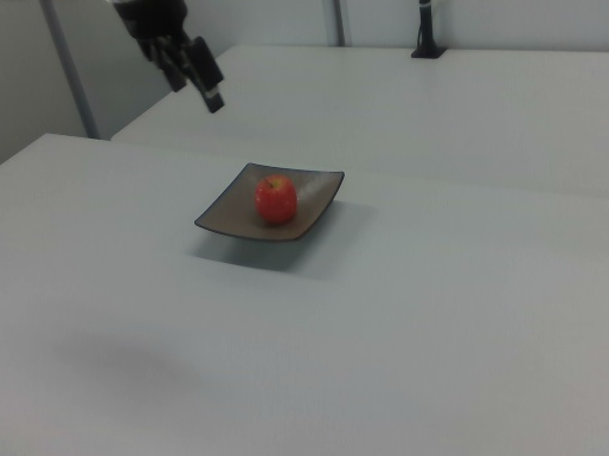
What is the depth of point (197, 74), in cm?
82.3
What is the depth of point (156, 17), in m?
0.80
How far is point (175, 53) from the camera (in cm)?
83.8
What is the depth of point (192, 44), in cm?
80.7
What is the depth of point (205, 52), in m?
0.82
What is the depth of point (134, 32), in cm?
81.8
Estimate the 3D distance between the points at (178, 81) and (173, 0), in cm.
15.2
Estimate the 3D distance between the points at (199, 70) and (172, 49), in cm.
4.7
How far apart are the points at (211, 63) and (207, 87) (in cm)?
2.7
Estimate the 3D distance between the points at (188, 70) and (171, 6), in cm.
7.8
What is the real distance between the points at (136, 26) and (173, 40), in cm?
4.4
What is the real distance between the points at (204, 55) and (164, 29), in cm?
5.3
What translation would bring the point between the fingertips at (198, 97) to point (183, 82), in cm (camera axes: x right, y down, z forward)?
-2.3, -2.4, 2.8
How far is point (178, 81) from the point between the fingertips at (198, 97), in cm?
4.5
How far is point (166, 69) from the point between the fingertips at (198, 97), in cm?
5.6
